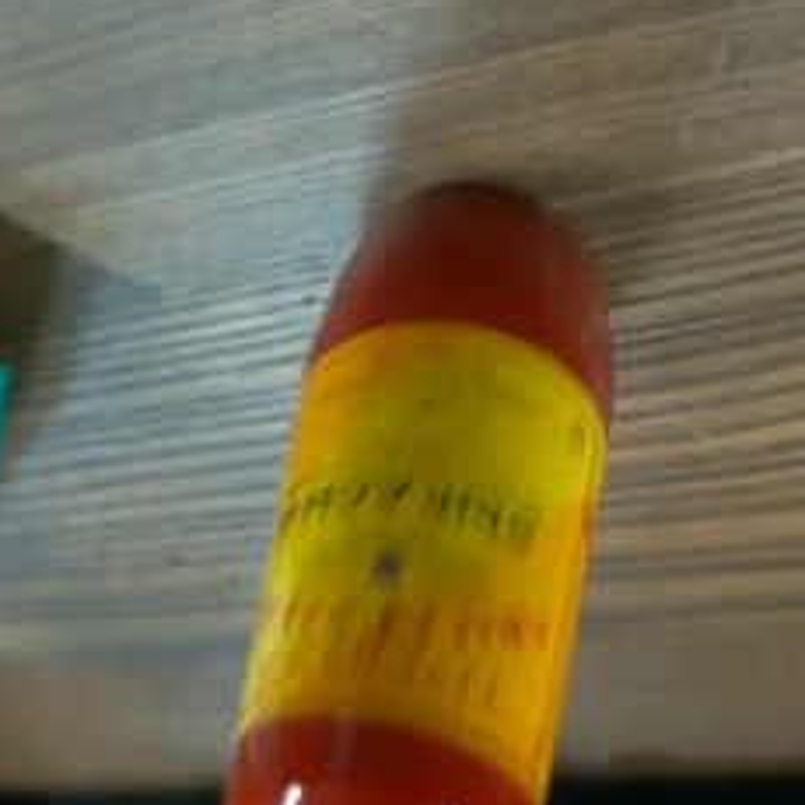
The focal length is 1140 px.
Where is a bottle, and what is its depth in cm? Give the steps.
Pixel: (442, 477)
Edge pixels: (276, 528), (583, 583)
Apparent size = sqrt((583 - 276)^2 + (583 - 528)^2) = 312 px
Real size: about 5.0 cm
Depth = focal length * real size / apparent size = 1140 * 5.0 / 312 = 18.3 cm
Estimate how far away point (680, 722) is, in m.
0.352
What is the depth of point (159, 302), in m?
0.280
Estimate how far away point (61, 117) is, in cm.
25.0
